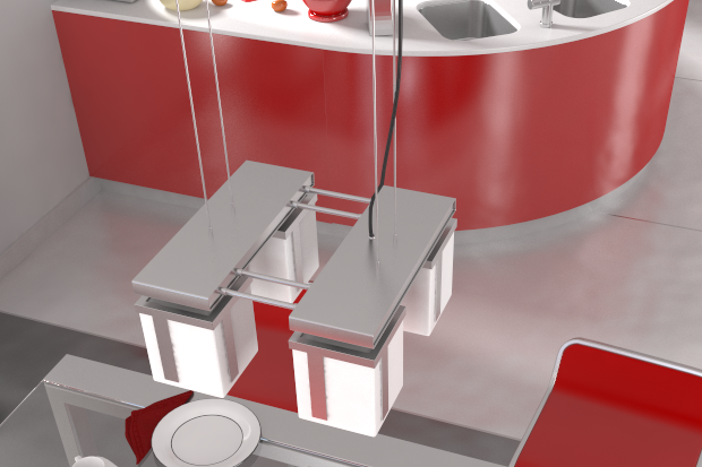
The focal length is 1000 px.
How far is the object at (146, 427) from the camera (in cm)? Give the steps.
Opposite edges: (192, 392), (135, 464)
Real size ≈ 18.6 cm
Size in pixels = √((192 - 135)² + (464 - 392)²) = 92 px
Distance = focal length × real size / size in pixels = 1000 × 18.6 / 92 = 202.2 cm
